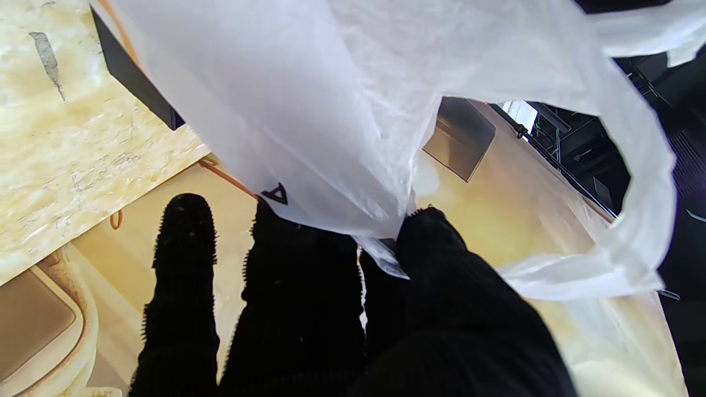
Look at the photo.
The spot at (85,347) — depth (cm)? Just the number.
32.0
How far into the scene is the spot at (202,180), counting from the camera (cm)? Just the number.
50.6
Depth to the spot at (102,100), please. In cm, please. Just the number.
26.3
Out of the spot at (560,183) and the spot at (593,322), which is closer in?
spot at (593,322)
